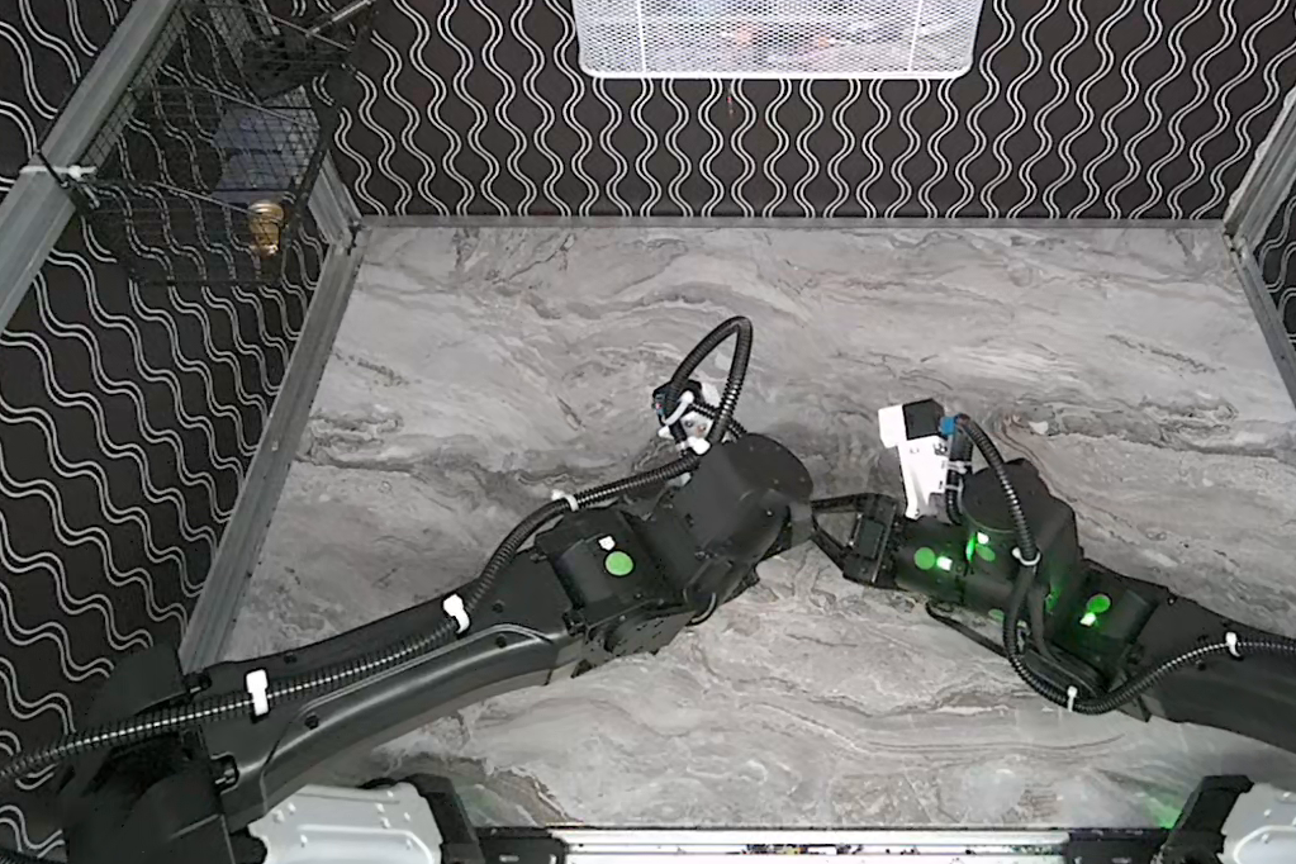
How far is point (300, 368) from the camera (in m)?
1.14
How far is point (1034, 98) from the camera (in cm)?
111.3
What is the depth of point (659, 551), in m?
0.58
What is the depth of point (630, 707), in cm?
85.1
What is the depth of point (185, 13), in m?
0.86
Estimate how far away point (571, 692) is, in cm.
86.4
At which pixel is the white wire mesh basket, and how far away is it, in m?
(857, 6), 0.962 m
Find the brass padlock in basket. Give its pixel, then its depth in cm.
(265, 216), 82.0 cm
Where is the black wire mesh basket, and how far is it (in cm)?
(203, 162), 94.8 cm
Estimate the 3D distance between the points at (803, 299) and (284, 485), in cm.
61.1
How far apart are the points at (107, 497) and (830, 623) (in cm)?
64.9
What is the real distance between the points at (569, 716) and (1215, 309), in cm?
86.7
